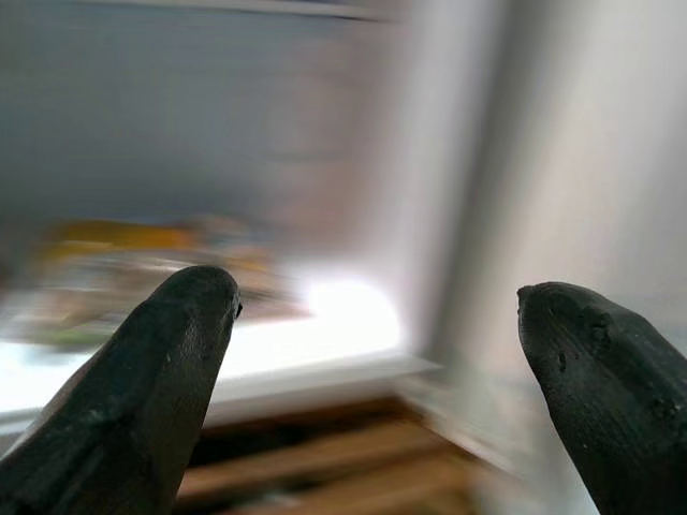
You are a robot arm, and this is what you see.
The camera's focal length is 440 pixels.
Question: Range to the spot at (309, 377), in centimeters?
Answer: 26.7 centimeters

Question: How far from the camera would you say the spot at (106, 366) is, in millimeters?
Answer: 61 millimeters

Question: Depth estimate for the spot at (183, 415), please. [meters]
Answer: 0.072 meters

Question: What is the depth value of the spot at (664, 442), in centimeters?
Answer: 5.8 centimeters

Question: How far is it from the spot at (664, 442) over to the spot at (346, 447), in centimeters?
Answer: 23.1 centimeters

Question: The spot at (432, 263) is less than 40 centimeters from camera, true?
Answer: Yes

